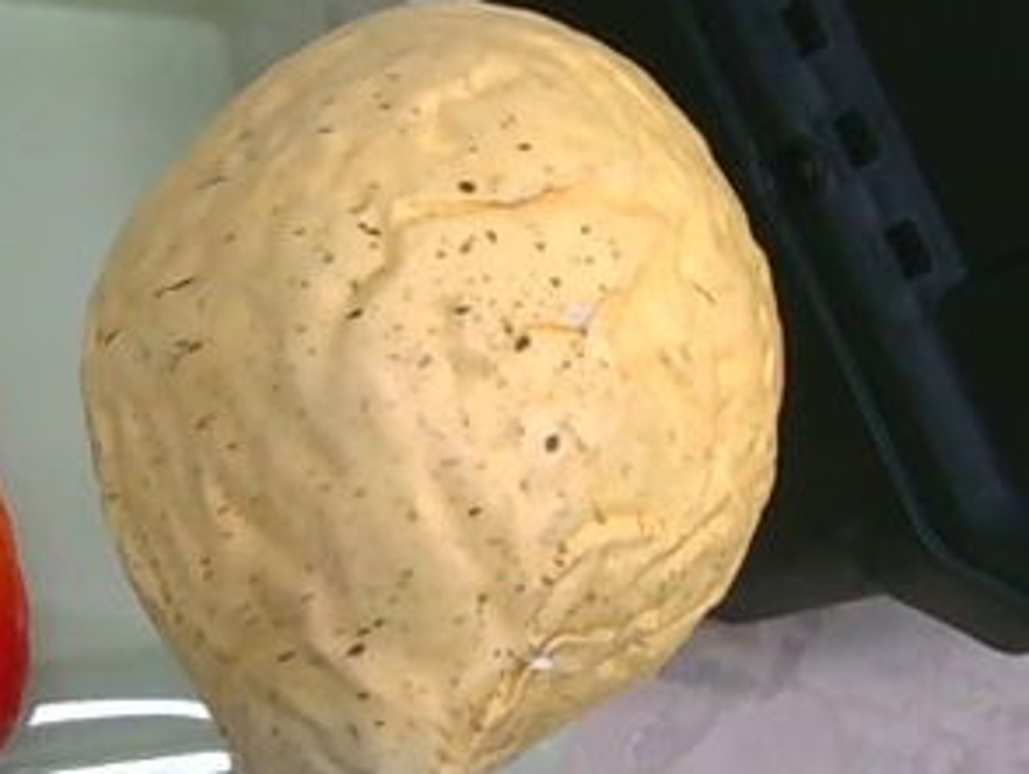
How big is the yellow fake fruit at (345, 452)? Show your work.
Real span: about 7.1 cm
Edge pixels: (140, 598), (725, 183)
Span in the image = sqrt((725 - 140)^2 + (598 - 183)^2) = 717 px
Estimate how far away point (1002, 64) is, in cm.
26.9
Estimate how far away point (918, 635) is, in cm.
45.2
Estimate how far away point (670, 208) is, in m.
0.144
